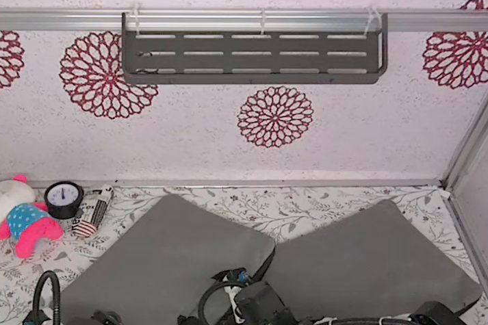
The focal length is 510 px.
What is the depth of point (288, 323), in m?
0.770
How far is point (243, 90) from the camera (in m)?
1.095
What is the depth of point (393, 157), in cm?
124.0
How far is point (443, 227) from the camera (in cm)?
116.0
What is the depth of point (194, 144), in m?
1.210
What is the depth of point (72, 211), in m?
1.152
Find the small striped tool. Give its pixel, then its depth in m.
(86, 226), 1.114 m
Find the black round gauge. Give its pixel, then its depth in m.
(63, 198), 1.177 m
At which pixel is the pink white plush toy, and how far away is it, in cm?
(11, 205), 110.1 cm
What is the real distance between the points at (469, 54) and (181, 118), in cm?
60.6
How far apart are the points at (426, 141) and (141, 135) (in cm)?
66.8
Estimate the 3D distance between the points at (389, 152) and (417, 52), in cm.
26.4
